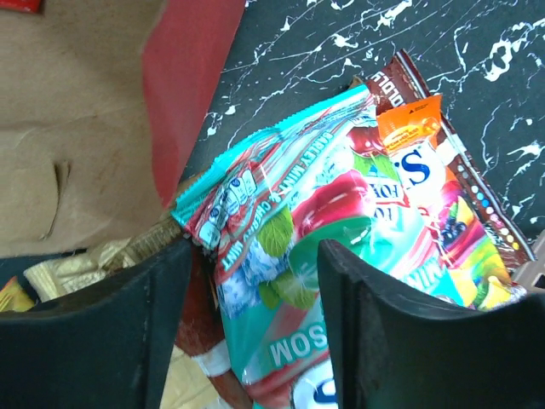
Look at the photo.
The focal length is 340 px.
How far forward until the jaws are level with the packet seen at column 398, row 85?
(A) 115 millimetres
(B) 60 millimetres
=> (A)
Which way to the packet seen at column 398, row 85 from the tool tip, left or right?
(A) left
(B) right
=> (B)
